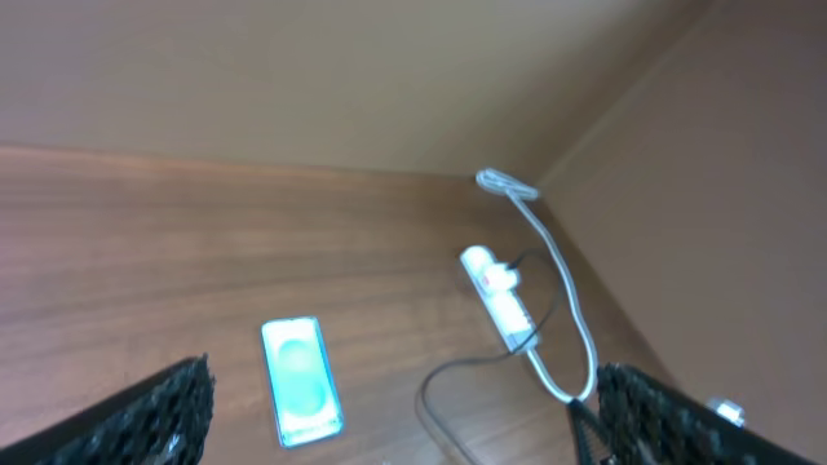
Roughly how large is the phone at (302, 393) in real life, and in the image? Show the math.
Real size ≈ 14.3 cm
Endpoints: (284, 320), (314, 439)
Apparent size = √((314 - 284)² + (439 - 320)²) = 123 px
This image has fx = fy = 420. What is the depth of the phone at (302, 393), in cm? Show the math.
Depth = focal length · real size / apparent size = 420 · 14.3 / 123 = 48.8 cm
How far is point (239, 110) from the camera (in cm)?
59.5
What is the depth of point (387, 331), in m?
0.599
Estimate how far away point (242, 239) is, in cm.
57.4
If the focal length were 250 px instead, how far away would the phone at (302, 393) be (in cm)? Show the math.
Depth = focal length · real size / apparent size = 250 · 14.3 / 123 = 29.1 cm
